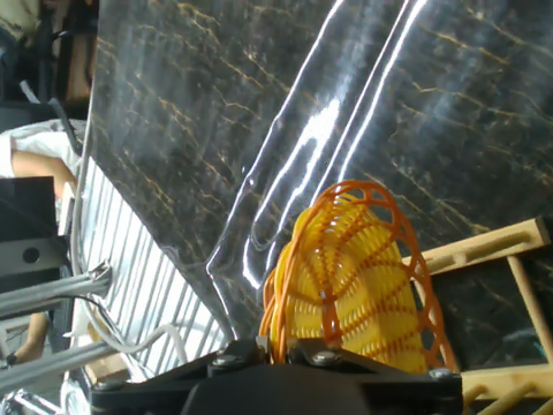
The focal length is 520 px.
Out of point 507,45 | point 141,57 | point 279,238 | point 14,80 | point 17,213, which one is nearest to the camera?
point 507,45

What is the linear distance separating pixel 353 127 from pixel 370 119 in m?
0.024

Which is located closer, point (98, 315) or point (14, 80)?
point (98, 315)

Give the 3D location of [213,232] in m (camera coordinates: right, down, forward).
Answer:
(-0.091, 0.036, 0.758)

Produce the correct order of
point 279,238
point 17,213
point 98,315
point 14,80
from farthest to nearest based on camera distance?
point 14,80 → point 17,213 → point 98,315 → point 279,238

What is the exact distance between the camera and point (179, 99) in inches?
30.37

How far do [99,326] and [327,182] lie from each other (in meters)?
0.762

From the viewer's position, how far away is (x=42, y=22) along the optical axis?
7.614ft

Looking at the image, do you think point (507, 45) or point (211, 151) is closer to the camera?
point (507, 45)

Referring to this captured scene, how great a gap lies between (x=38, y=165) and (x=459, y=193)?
151.6cm

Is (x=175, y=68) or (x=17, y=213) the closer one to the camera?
(x=175, y=68)

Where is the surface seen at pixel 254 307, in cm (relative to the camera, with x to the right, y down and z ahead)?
(-3.1, 13.6, 71.1)

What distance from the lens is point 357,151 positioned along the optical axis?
1.736 ft

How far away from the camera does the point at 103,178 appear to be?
1.026 metres

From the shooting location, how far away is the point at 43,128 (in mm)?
1760

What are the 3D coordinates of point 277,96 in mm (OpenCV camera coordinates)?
(1, -130, 608)

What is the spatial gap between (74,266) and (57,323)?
470mm

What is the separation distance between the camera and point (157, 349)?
96.6 centimetres

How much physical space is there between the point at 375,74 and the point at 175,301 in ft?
1.792

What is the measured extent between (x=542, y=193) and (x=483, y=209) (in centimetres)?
5.0

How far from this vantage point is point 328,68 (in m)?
0.540

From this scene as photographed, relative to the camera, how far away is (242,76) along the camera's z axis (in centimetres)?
65.0

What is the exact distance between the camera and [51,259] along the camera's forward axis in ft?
4.390
